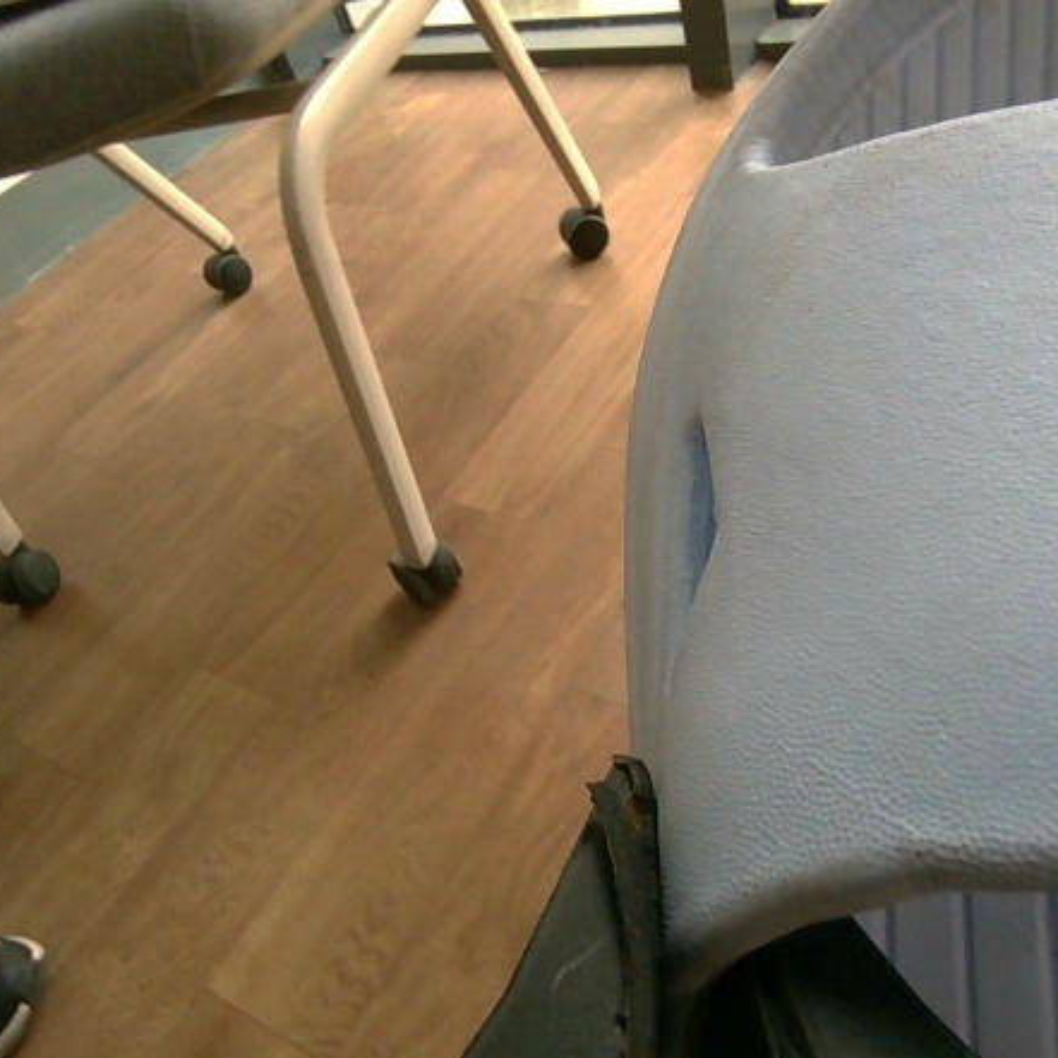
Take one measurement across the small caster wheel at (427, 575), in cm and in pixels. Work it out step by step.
Real size: about 4.5 cm
Edge pixels: (405, 587), (456, 561)
Apparent size = sqrt((456 - 405)^2 + (587 - 561)^2) = 57 px
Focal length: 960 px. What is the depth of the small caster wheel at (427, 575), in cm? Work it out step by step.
Distance from the camera = focal length * real size / apparent size = 960 * 4.5 / 57 = 75.8 cm
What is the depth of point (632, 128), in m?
1.254
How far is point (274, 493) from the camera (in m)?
0.924
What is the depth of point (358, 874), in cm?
63.3
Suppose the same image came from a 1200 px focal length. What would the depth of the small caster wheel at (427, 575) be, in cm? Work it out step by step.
Distance from the camera = focal length * real size / apparent size = 1200 * 4.5 / 57 = 94.7 cm
